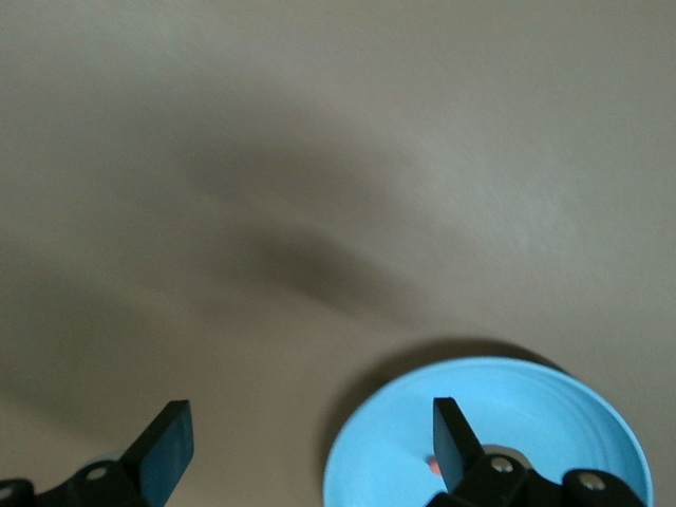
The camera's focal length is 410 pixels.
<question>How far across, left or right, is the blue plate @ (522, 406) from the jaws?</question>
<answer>right: 12.6 centimetres</answer>
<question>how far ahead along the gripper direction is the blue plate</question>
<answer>8.6 centimetres</answer>
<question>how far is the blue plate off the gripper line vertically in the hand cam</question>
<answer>down: 4.6 centimetres</answer>
